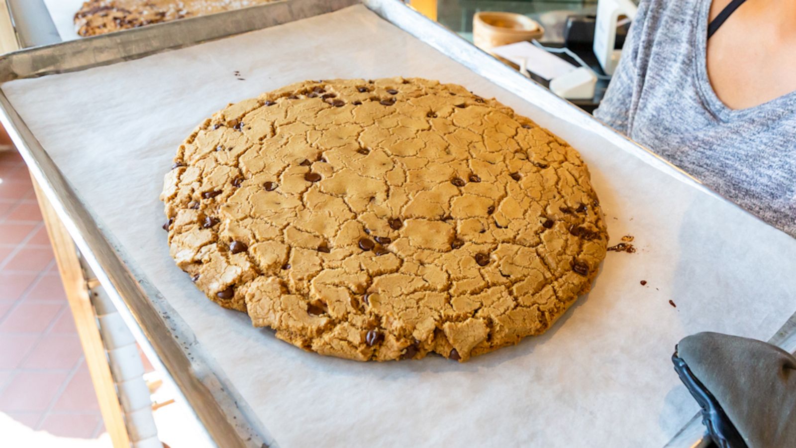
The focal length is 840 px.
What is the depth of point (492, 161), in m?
0.887
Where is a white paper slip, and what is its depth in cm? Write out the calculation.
Pixel: (534, 59)
Edges: (493, 48), (571, 71)
Apparent size = √((571 - 493)² + (71 - 48)²) = 81 px
True size ≈ 13.0 cm
Depth = focal length × true size / apparent size = 840 × 13.0 / 81 = 134.8 cm
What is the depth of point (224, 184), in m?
0.846
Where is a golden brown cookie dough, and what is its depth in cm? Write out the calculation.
Pixel: (384, 218)
Edges: (161, 196), (607, 241)
Apparent size = √((607 - 161)² + (241 - 196)²) = 448 px
True size ≈ 44.0 cm
Depth = focal length × true size / apparent size = 840 × 44.0 / 448 = 82.5 cm
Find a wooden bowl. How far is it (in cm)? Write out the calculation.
Pixel: (503, 29)
Edges: (473, 30), (543, 28)
Apparent size = √((543 - 473)² + (30 - 28)²) = 70 px
True size ≈ 12.2 cm
Depth = focal length × true size / apparent size = 840 × 12.2 / 70 = 146.4 cm
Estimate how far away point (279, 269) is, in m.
0.786
